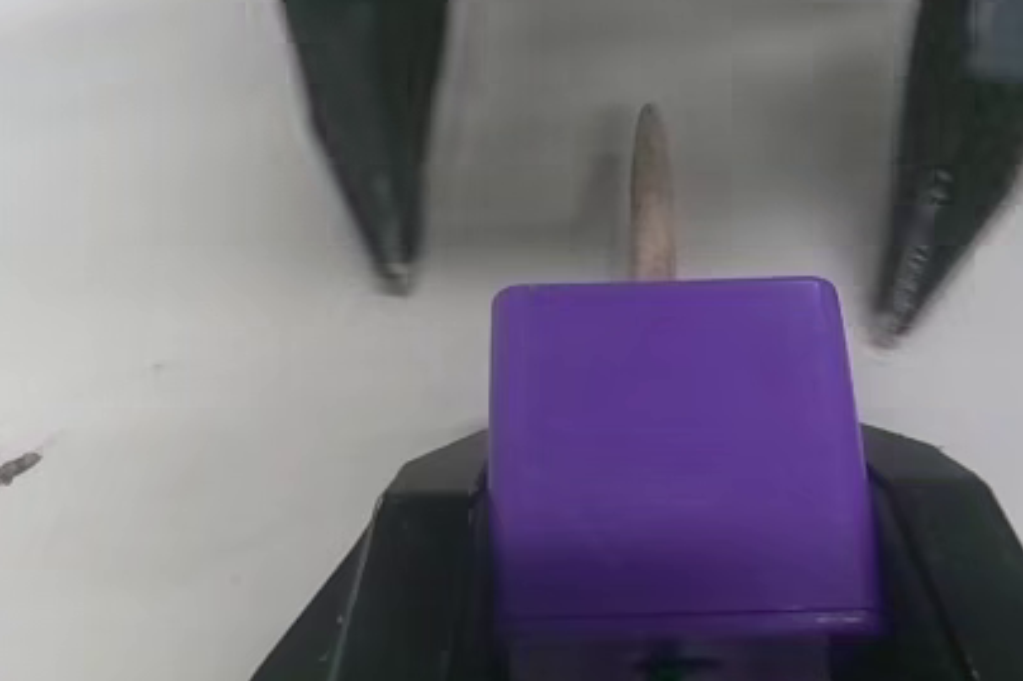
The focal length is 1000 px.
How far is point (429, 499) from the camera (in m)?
0.076
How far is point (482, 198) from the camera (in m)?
0.115
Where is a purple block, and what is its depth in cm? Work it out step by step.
Location: (687, 446)
Opposite edges: (489, 468), (861, 455)
Size in the image = sqrt((861 - 489)^2 + (468 - 455)^2) = 372 px
Physical size: about 2.8 cm
Depth = focal length * physical size / size in the image = 1000 * 2.8 / 372 = 7.5 cm
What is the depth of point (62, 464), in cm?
10.4
